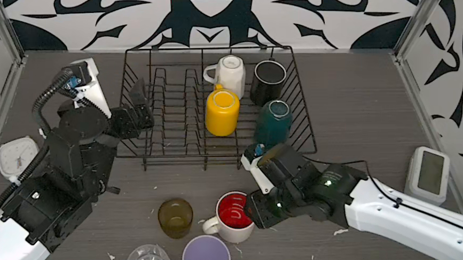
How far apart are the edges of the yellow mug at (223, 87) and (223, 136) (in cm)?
12.9
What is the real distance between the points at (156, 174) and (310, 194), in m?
0.462
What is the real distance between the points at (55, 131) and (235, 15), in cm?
80.2
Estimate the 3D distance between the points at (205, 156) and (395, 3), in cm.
70.4
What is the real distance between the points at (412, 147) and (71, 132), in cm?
84.1
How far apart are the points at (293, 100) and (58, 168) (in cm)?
67.2
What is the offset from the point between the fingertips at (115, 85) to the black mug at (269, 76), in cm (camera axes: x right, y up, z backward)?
32.6, 2.9, -32.4
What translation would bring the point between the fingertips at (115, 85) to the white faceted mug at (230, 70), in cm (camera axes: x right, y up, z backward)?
22.6, 4.5, -31.8
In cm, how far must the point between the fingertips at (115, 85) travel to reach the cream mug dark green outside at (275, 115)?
39.8
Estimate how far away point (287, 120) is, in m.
0.920
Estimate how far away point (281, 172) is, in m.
0.646
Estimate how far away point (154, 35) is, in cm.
124.1
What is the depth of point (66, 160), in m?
0.476
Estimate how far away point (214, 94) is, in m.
0.978
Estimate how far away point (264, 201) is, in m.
0.733
